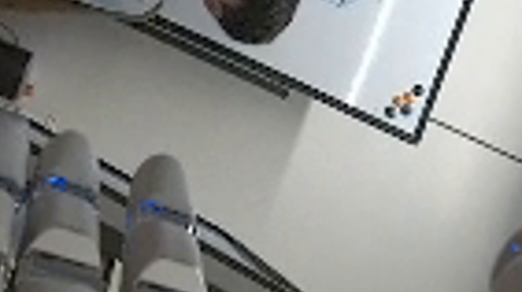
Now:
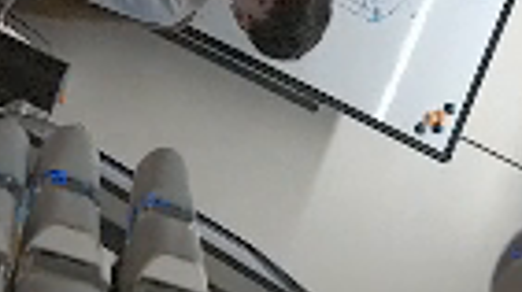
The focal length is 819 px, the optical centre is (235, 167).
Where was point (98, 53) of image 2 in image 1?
[63, 43]
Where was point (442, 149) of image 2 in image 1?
[412, 131]
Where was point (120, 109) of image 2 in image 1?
[87, 98]
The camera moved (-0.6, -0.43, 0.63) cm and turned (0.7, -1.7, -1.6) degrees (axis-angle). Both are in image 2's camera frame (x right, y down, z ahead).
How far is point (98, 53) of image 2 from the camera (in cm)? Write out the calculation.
In image 1: (63, 43)
Lens distortion: small, but non-square pixels can throw off triangulation
Depth by eye ≈ 207.1 cm
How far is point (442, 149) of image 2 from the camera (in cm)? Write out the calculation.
In image 1: (412, 131)
Lens distortion: small
With the camera's turn undone = (412, 131) rotated by (-0.7, 1.7, 1.6) degrees = (438, 146)
Disparity in x = 438 - 442 = -4 px, too small to triangulate
Depth by eye ≈ 196.9 cm
